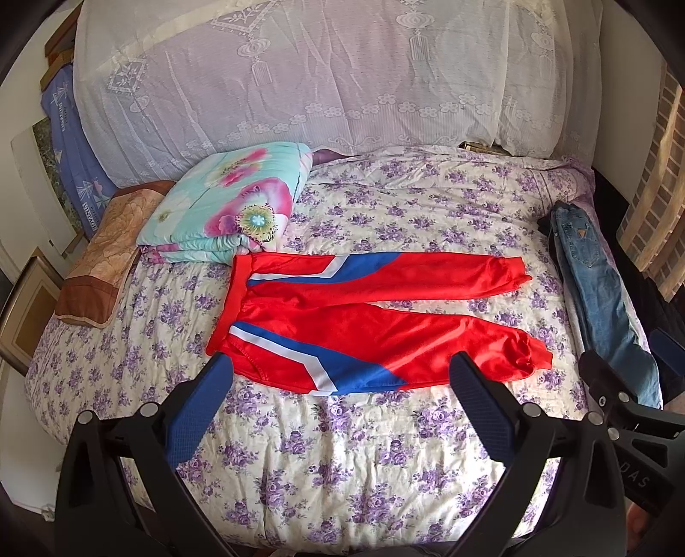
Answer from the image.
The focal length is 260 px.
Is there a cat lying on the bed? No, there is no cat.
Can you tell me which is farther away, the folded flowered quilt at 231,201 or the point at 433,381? The folded flowered quilt at 231,201, it's more distant.
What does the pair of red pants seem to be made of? They seem to be made of a smooth, slightly shiny fabric.
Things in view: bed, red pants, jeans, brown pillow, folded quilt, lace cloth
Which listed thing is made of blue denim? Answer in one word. Jeans
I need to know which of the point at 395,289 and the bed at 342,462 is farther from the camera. The farther one is the point at 395,289.
